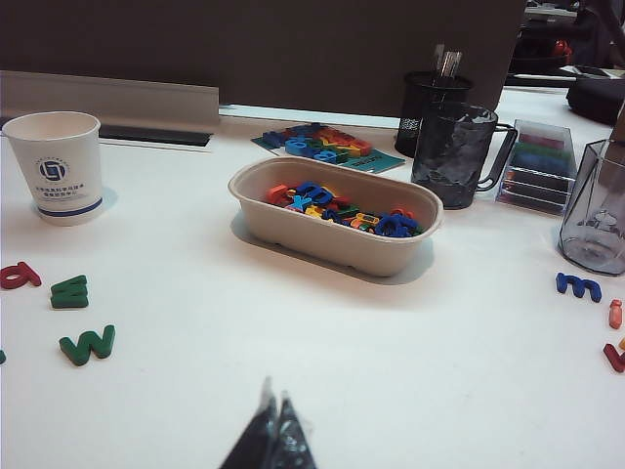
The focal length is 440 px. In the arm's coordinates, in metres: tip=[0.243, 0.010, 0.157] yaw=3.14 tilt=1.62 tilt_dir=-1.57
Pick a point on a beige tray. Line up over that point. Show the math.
Beige tray: at (331, 240)
Where the gripper would land: below the image
Error right in the image: about 0.022 m
Error up in the image: about 0.246 m
Image right, in the arm's axes = (cos(yaw), sin(yaw)) = (cos(3.14), sin(3.14)) = (-1.000, 0.002)
Image up, in the arm's axes = (-sin(yaw), cos(yaw)) = (-0.002, -1.000)
Move = error right * image right + error up * image up = 0.022 * (-1.000, 0.002) + 0.246 * (-0.002, -1.000) = (-0.022, -0.246) m
Target = tip + move = (0.243, 0.010) + (-0.022, -0.246) = (0.221, -0.236) m
Distance to move = sqrt((-0.022)^2 + (-0.246)^2) = 0.247 m
Lined up already (within 0.02 m)? 0.247 >= 0.02, so no
